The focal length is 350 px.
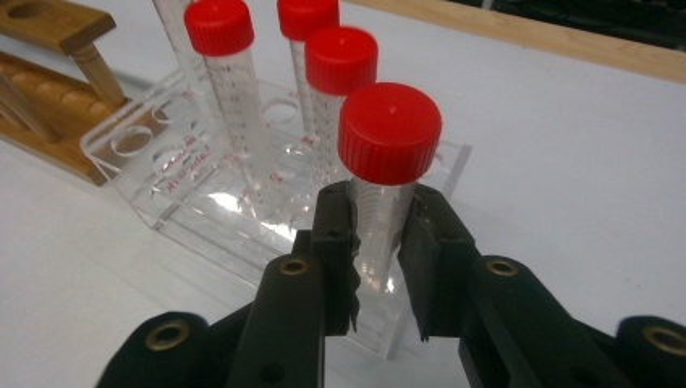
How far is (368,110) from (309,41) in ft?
0.167

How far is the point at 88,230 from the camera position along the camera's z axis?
0.697 feet

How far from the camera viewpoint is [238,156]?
0.154 m

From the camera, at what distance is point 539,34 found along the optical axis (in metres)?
0.372

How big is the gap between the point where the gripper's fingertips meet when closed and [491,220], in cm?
12.7

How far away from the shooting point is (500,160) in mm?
239

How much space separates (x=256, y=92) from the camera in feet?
0.446

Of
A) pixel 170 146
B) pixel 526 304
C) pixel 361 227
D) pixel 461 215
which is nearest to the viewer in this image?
pixel 526 304

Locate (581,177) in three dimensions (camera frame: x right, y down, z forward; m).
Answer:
(0.156, -0.011, 0.228)

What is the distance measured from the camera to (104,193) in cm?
23.0

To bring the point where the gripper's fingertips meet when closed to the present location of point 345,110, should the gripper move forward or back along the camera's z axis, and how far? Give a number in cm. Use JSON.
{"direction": "back", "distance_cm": 5.4}

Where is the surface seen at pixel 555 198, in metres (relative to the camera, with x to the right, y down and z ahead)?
(0.134, 0.003, 0.219)

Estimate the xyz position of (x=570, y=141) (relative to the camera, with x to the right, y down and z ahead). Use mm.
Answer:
(162, -37, 248)

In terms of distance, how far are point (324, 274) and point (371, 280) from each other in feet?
0.082

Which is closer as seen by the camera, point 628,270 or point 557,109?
point 628,270

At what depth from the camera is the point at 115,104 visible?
0.235 meters

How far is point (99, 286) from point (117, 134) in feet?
0.288

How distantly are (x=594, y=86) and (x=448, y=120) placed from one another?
13.0 centimetres

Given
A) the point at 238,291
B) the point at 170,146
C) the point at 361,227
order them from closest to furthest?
the point at 361,227 → the point at 238,291 → the point at 170,146

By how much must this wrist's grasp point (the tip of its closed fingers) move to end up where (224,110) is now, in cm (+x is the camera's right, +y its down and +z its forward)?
(-5.5, -3.9, 2.4)

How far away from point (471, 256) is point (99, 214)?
0.763ft

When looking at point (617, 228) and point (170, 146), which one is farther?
point (170, 146)

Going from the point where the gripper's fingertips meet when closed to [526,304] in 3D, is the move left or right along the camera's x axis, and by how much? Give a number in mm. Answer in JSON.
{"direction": "right", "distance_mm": 23}

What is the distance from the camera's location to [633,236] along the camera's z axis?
20.1 centimetres

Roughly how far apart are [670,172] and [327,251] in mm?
268

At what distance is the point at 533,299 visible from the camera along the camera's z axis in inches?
2.41

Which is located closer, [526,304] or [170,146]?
[526,304]
